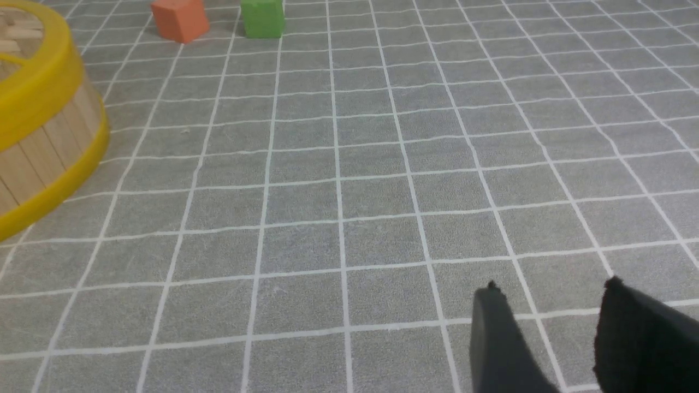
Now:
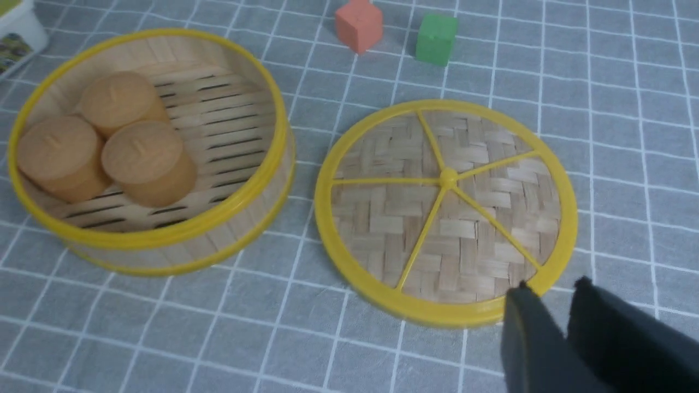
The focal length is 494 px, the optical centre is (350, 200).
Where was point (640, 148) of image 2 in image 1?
[487, 58]
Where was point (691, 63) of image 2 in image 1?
[512, 0]
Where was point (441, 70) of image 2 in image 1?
[275, 40]
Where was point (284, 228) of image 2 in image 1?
[92, 190]
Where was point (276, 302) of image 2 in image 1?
[78, 265]
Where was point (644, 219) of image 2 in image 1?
[511, 103]
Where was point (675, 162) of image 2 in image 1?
[525, 60]
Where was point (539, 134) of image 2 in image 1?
[385, 66]
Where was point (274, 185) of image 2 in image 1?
[68, 130]
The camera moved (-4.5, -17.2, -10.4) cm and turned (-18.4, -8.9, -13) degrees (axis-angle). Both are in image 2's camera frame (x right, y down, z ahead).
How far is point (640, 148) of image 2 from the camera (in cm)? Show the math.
Same point in image 1: (487, 58)
Lens distortion: small
With the camera's turn undone = (487, 58) rotated by (18.4, 8.9, 13) degrees = (661, -100)
Disparity in y = -100 - 148 = -248 px
Pixels from centre = -100 - 200 = -300 px
Depth = (focal length * move down - pixels from centre * move ahead) / disparity = (494 * (-17.2) - (-300) * (-10.4)) / (-248) = (-8496.8 - 3120) / (-248) = -11616.8 / (-248) = 46.8 cm
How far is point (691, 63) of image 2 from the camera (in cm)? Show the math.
Same point in image 1: (512, 0)
Lens distortion: small
With the camera's turn undone = (512, 0) rotated by (18.4, 8.9, 13) degrees = (725, -179)
Disparity in y = -179 - 63 = -242 px
Pixels from centre = -179 - 200 = -379 px
Depth = (focal length * move down - pixels from centre * move ahead) / disparity = (494 * (-17.2) - (-379) * (-10.4)) / (-242) = (-8496.8 - 3941.6) / (-242) = -12438.4 / (-242) = 51.4 cm
